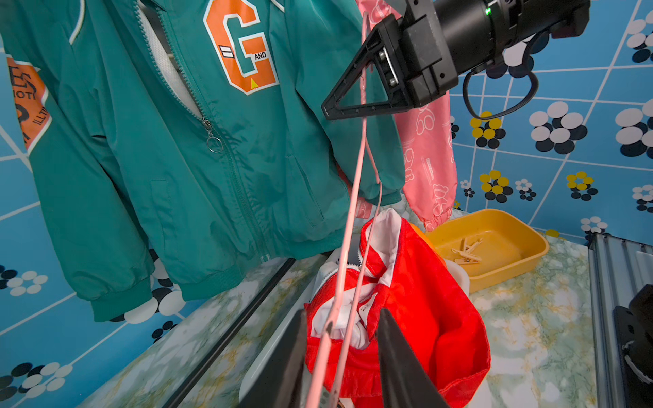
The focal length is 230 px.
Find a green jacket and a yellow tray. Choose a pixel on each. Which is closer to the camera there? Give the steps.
Green jacket: at (134, 183), depth ≈ 29.3 cm
Yellow tray: at (511, 250), depth ≈ 56.9 cm
Comparison: 29.3 < 56.9
Closer to the camera: green jacket
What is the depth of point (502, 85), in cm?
57.4
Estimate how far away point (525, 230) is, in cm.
54.7
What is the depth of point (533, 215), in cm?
65.7
